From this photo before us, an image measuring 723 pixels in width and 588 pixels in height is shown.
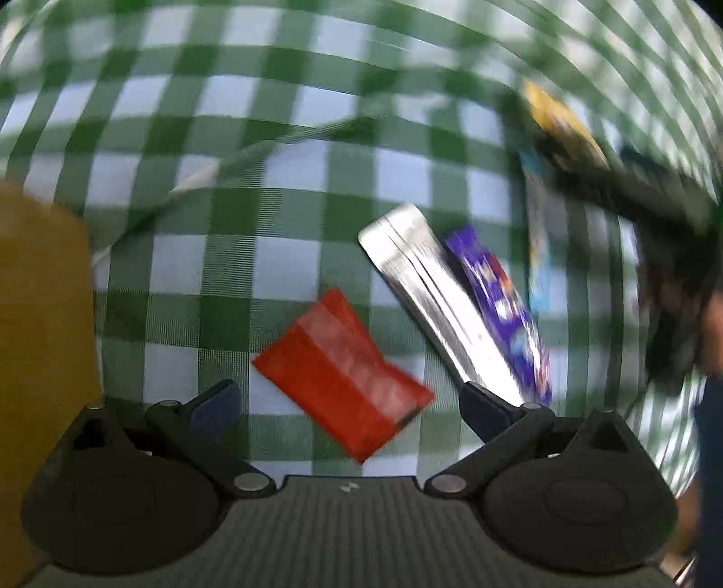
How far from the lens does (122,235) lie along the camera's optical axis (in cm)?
13.9

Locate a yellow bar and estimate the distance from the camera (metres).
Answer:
[560,123], 0.176 metres

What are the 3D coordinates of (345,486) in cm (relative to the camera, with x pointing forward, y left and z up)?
(5.9, 0.1, -3.6)

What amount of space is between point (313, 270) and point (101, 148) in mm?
143

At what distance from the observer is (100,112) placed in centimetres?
13.3

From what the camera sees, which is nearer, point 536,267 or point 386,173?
point 386,173

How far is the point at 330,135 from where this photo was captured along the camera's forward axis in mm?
161

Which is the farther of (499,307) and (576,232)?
(576,232)

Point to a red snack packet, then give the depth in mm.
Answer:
(343, 375), 158 mm

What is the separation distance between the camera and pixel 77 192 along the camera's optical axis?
132 millimetres

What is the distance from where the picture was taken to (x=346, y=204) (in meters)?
0.162

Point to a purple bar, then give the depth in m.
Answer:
(501, 308), 0.173 m

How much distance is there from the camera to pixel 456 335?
0.561 ft

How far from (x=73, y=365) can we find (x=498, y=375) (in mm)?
213

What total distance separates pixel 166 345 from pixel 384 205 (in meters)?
0.128

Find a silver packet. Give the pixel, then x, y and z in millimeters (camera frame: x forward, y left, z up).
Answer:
[434,298], at (170, -43, 1)

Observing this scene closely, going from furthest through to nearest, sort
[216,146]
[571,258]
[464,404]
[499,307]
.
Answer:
[571,258] > [499,307] > [216,146] > [464,404]

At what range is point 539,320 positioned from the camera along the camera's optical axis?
0.616 ft

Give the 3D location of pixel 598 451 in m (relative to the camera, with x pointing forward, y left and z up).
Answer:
(0.058, -0.059, -0.036)

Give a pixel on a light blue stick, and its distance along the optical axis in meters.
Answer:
(538, 243), 0.191 meters

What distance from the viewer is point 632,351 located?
8.41 inches

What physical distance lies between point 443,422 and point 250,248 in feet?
0.439
